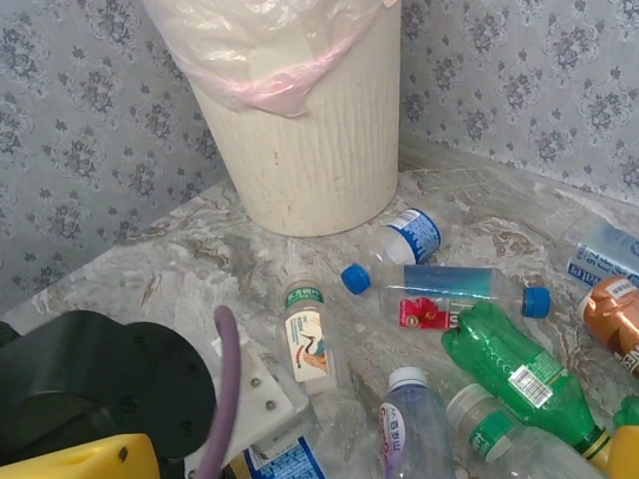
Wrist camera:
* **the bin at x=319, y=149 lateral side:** left
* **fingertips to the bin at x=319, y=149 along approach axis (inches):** 17.1
